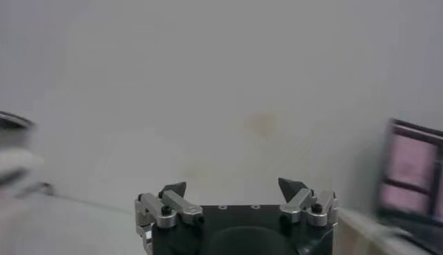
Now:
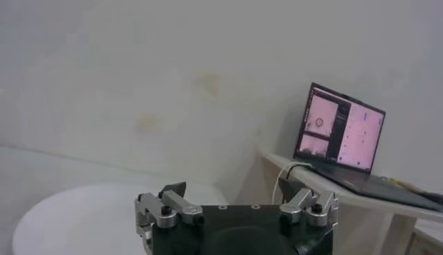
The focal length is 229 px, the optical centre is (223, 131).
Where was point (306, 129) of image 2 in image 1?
[391, 178]
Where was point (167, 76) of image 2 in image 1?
[217, 121]
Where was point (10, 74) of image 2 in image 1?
[70, 128]
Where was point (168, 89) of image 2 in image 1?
[218, 135]
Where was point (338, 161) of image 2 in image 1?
[441, 219]
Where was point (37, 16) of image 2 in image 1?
[96, 73]
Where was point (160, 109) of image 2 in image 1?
[209, 156]
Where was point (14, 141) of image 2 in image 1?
[70, 193]
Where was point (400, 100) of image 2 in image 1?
out of view
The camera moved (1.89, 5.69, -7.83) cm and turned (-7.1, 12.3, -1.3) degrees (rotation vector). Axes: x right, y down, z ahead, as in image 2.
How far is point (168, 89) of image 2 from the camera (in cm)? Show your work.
Match in image 1: (218, 135)
Lens distortion: small
Without the rotation = (218, 135) rotated by (7.1, -12.3, 1.3) degrees = (168, 105)
Shift in y = 105 − 89 = 16 px
Pixels from centre = 105 − 131 = -26 px
Depth = (focal length × move down − pixels from centre × move ahead) ÷ shift = (229 × 5.69 − (-26) × (-7.83)) ÷ 16 = (1303.01 − 203.58) ÷ 16 = 1099.43 ÷ 16 = 68.7 cm
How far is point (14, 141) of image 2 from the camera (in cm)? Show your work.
Match in image 1: (70, 193)
Lens distortion: small
Without the rotation = (70, 193) rotated by (7.1, -12.3, 1.3) degrees = (-10, 168)
Shift in y = 168 − 141 = 27 px
Pixels from centre = 168 − 131 = 37 px
Depth = (focal length × move down − pixels from centre × move ahead) ÷ shift = (229 × 5.69 − 37 × (-7.83)) ÷ 27 = (1303.01 − (-289.71)) ÷ 27 = 1592.72 ÷ 27 = 59.0 cm
